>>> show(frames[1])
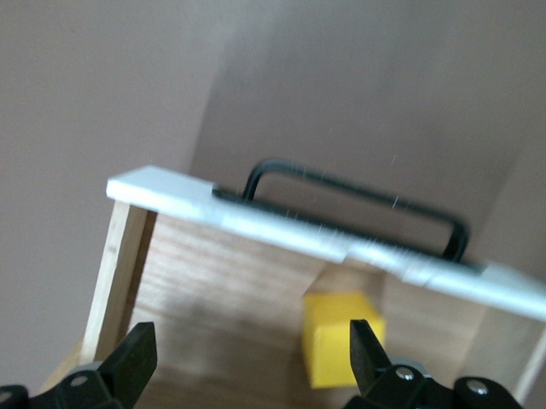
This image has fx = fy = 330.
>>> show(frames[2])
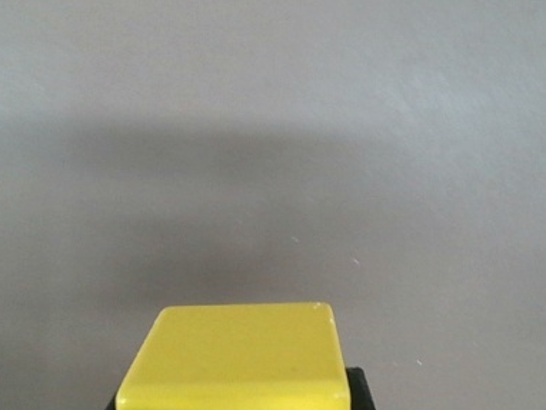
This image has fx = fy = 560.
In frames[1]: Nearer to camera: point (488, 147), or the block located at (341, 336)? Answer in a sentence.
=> Point (488, 147) and the block located at (341, 336) differ in depth, and the closer of them is the block located at (341, 336).
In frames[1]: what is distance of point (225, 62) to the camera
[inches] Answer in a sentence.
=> Relative to the camera, point (225, 62) sits at a depth of 13.2 in.
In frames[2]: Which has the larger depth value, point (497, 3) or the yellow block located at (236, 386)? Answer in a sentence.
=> Depth comparison of point (497, 3) and the yellow block located at (236, 386): the farther is point (497, 3).
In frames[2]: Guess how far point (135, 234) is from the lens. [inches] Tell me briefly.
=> The distance between the lens and point (135, 234) is 14.8 in.
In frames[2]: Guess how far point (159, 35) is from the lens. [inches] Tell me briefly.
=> The camera is separated from point (159, 35) by 14.0 in.
